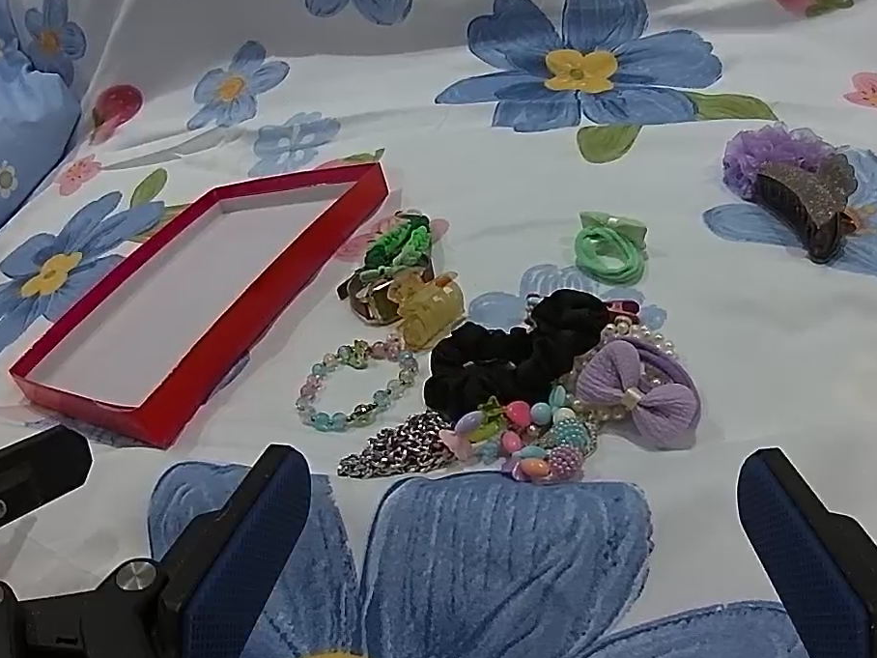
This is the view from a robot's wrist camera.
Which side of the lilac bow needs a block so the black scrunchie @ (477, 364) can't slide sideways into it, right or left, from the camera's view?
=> Left
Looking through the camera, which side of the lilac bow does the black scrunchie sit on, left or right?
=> Left
